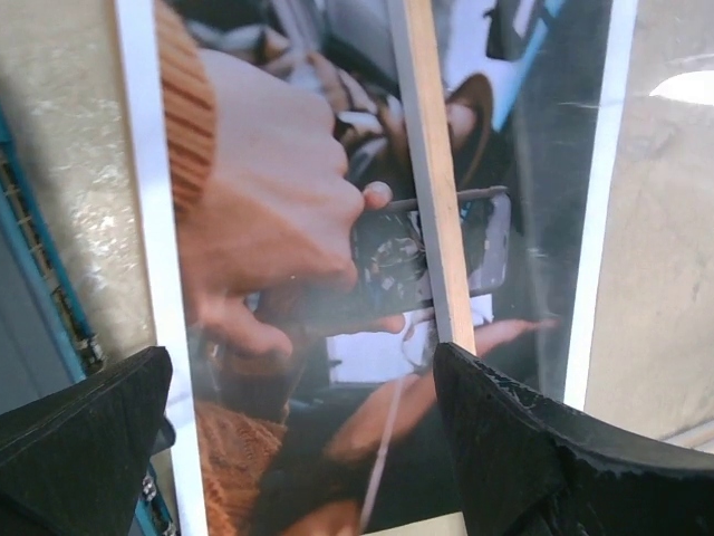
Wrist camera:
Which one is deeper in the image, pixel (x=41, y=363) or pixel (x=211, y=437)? Pixel (x=211, y=437).
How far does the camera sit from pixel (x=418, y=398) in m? 0.331 m.
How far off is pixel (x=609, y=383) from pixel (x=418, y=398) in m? 0.165 m.
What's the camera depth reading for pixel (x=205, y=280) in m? 0.267 m.
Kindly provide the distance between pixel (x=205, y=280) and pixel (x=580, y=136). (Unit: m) 0.253 m.
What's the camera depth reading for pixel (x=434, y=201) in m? 0.273 m.
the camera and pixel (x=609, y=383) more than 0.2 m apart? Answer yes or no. Yes.
